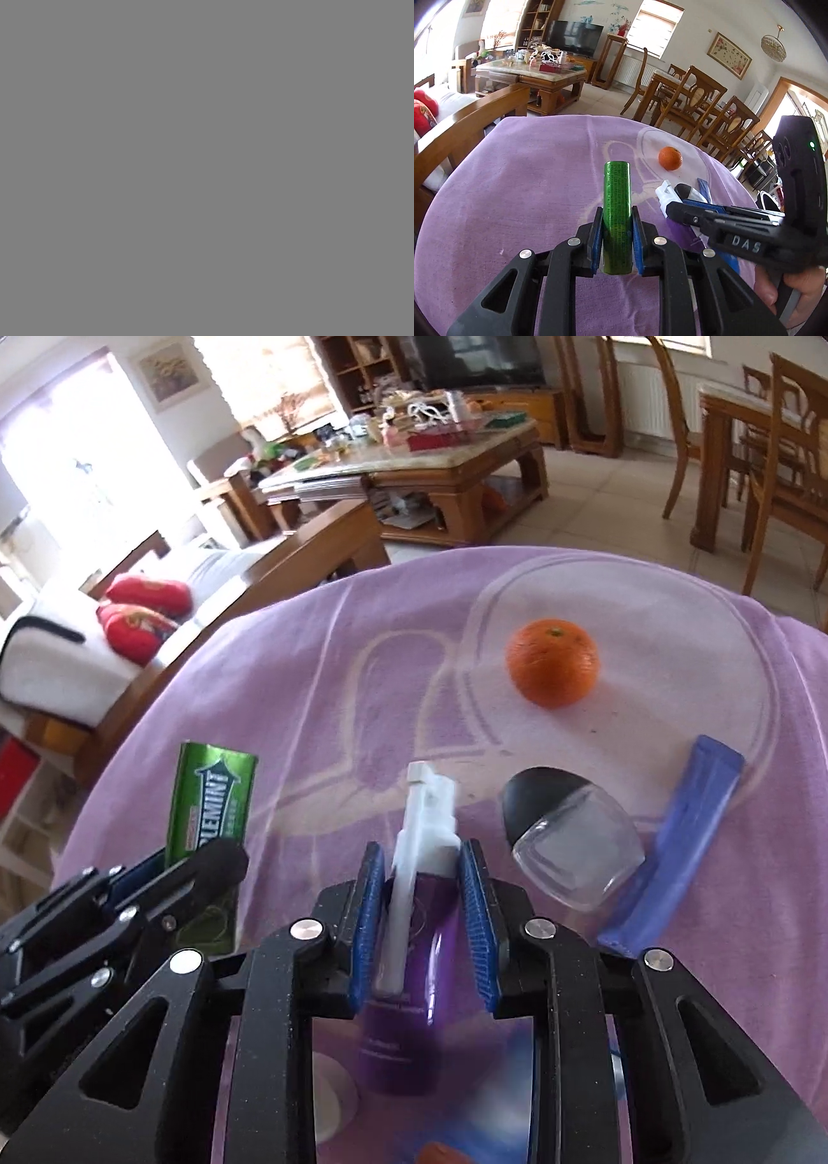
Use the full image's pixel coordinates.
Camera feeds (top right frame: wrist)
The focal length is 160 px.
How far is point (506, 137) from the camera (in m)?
0.166
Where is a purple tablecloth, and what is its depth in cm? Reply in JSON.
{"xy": [517, 196], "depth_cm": 12.7}
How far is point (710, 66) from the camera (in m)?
2.270
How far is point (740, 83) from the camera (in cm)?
225.2
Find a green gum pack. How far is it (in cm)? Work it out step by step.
Pixel: (616, 214)
Endpoints: (602, 218), (631, 217)
Span in the image = sqrt((631 - 602)^2 + (218 - 217)^2) = 29 px
Physical span: about 1.9 cm
Depth = focal length * physical span / span in the image = 160 * 1.9 / 29 = 10.5 cm
